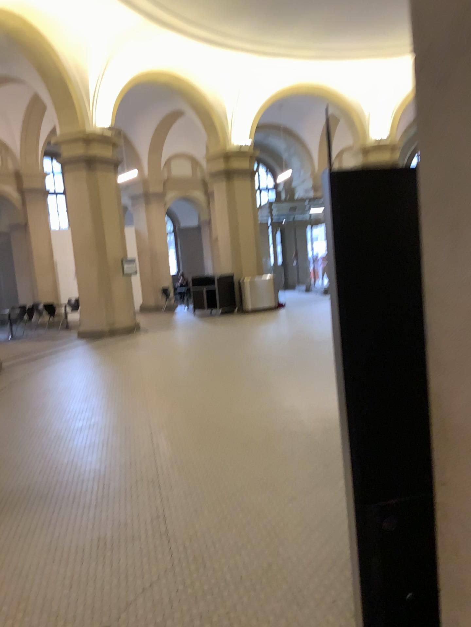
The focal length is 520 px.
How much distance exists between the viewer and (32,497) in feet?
12.0

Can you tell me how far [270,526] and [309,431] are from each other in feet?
5.49

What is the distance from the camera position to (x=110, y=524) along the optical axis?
10.4ft

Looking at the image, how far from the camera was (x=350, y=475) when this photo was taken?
5.90 feet

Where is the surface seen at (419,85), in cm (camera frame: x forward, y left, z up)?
(109, -38, 47)

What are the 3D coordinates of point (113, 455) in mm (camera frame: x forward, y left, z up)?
(4324, 1023, -1193)

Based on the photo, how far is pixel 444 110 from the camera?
982mm

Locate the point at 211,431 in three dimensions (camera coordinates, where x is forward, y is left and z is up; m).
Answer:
(4.75, 0.23, -1.09)

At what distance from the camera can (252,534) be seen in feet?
9.56

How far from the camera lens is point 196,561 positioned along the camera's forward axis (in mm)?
2703

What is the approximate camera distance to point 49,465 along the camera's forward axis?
166 inches

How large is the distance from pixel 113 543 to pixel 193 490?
741mm

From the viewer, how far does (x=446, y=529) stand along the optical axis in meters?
1.12

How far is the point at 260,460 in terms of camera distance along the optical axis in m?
3.98
